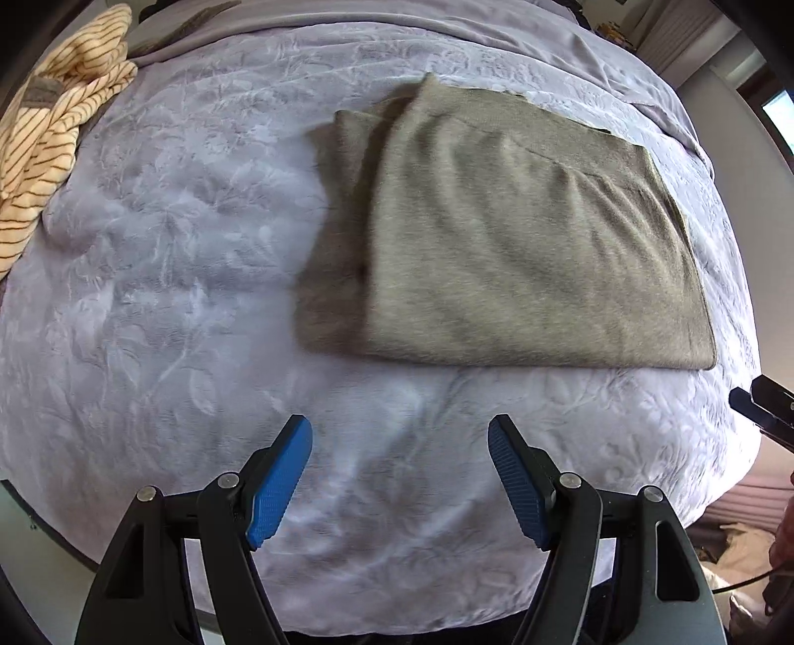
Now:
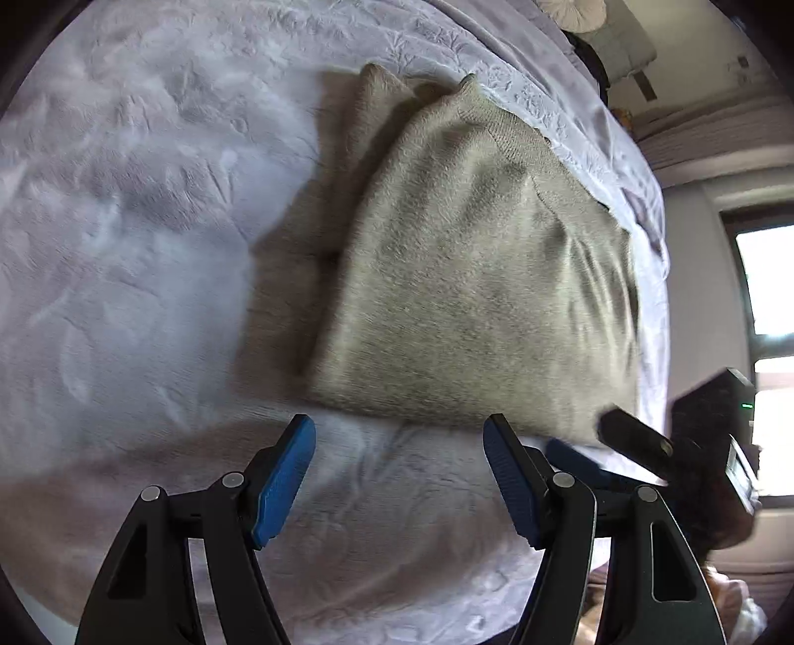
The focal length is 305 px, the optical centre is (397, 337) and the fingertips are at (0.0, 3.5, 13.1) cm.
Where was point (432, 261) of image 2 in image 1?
[437, 237]
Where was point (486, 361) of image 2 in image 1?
[515, 303]
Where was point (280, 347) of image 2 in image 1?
[342, 341]
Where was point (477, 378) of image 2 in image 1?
[509, 317]
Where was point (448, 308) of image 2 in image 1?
[465, 268]
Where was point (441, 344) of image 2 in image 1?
[470, 294]
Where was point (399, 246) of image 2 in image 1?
[405, 238]
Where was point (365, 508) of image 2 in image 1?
[430, 451]
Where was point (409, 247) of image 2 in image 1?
[414, 232]
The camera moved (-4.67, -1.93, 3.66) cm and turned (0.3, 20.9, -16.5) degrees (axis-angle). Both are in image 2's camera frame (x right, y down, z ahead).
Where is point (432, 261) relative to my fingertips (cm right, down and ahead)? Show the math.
Same point in image 1: (437, 237)
Lens distortion: small
With the camera's turn undone = (437, 237) rotated by (-0.3, -20.9, 16.5) degrees = (353, 238)
Shift in x = 353 - 432 = -79 px
Pixels from centre = 353 - 397 = -44 px
Depth = (focal length * move right - pixels from centre * move ahead) / shift = (305 * (-4.67) - (-44) * 3.66) / (-79) = (-1424.35 - (-161.04)) / (-79) = -1263.31 / (-79) = 16.0 cm
Right of the camera: about 1.9 cm
Down from the camera: about -4.1 cm
From the fingertips = (right, down, depth) - fingertips = (1.9, -4.1, 16.0) - (0.0, 3.5, 13.1) = (1.9, -7.6, 2.9) cm
Between the fingers? no
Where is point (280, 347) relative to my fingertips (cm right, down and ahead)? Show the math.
Same point in image 1: (342, 341)
Lens distortion: too large to triangulate
Depth: about 12.4 cm
Right of the camera: about -5.0 cm
Down from the camera: about 0.4 cm
From the fingertips = (right, down, depth) - fingertips = (-5.0, 0.4, 12.4) - (0.0, 3.5, 13.1) = (-5.0, -3.1, -0.7) cm
Between the fingers? no
